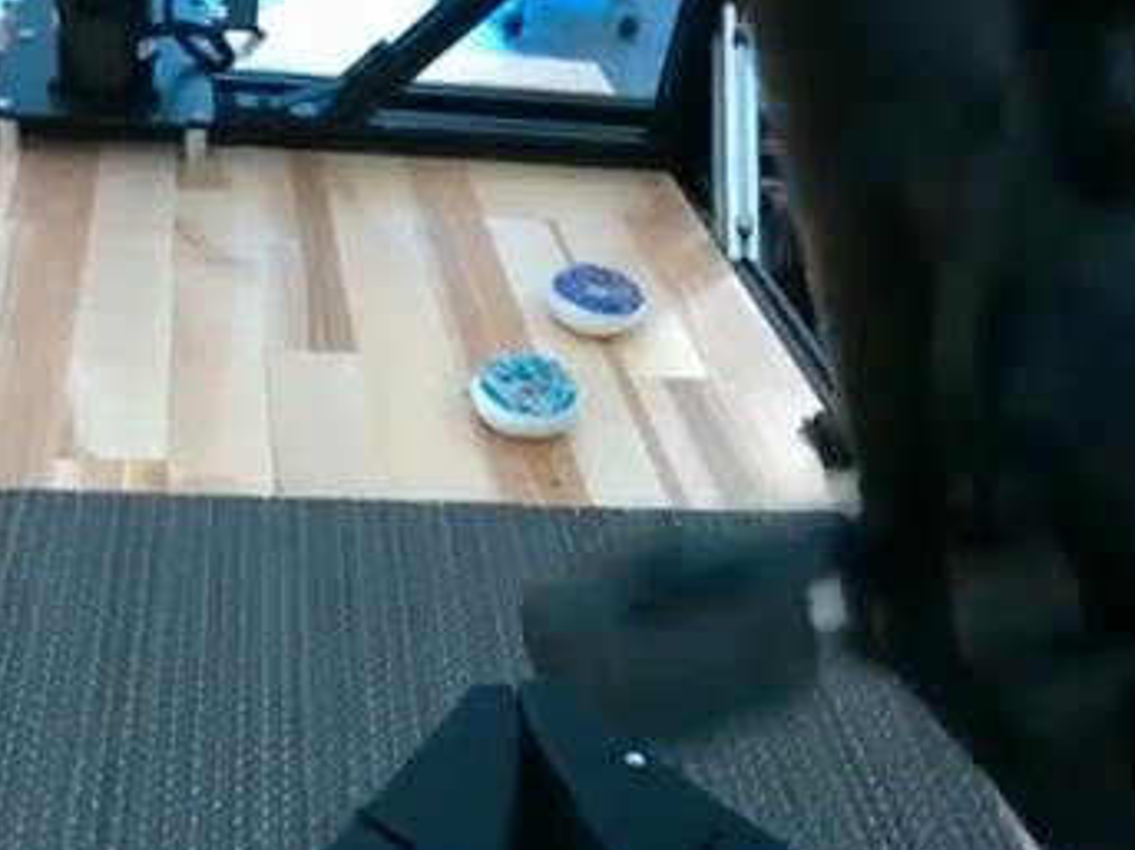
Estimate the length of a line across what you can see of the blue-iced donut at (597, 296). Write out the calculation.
True span ≈ 4.9 cm
Edges: (549, 289), (642, 312)
Span in the image = sqrt((642 - 549)^2 + (312 - 289)^2) = 96 px
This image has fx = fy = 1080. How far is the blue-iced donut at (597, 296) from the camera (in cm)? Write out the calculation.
Depth = focal length * true span / span in the image = 1080 * 4.9 / 96 = 55.1 cm
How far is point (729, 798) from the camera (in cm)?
35.6
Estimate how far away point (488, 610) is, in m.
0.40
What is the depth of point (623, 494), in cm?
46.3
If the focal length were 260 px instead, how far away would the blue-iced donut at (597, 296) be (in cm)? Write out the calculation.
Depth = focal length * true span / span in the image = 260 * 4.9 / 96 = 13.3 cm
